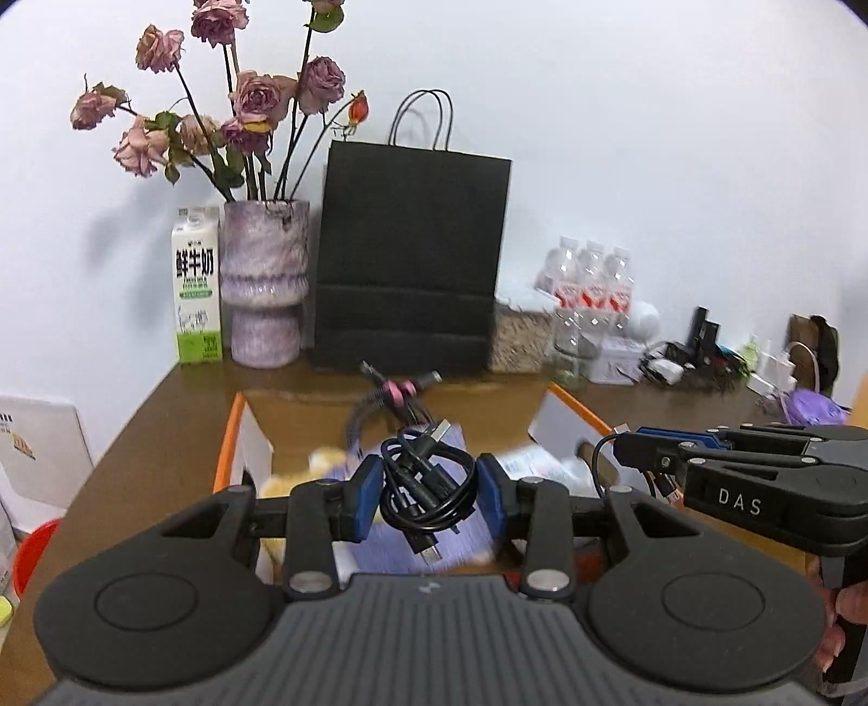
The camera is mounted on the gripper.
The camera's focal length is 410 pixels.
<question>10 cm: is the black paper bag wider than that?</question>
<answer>Yes.</answer>
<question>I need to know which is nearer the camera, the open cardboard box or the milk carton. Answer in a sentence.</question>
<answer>In the comparison between the open cardboard box and the milk carton, the closer to the camera is the open cardboard box.</answer>
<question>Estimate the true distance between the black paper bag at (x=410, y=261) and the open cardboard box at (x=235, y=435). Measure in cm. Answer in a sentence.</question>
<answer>The real-world distance between the black paper bag and the open cardboard box is approximately 34.6 cm.</answer>
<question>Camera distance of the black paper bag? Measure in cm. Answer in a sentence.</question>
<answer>From the look of it, the black paper bag is 54.3 cm from the camera.</answer>
